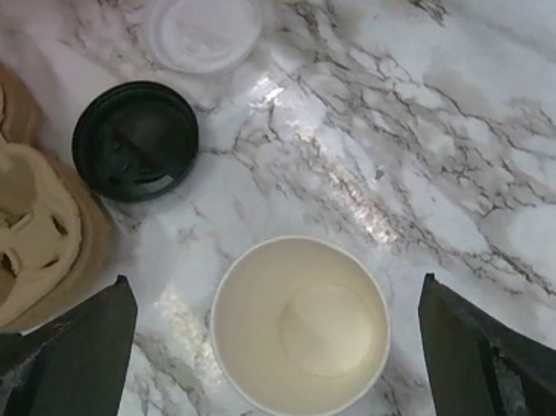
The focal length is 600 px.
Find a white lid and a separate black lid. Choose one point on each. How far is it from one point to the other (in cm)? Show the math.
White lid: pixel (202, 21), depth ~ 45.5 cm
Separate black lid: pixel (135, 136), depth ~ 43.8 cm
Difference in the image plane ~ 10.2 cm
Depth difference = 45.5 - 43.8 = 1.7 cm
Straight-line distance = sqrt(difference in the image plane**2 + depth difference**2) = sqrt(10.2**2 + 1.7**2) = 10.3 cm
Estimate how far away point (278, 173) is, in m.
0.421
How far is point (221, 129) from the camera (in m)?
0.435
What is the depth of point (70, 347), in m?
0.109
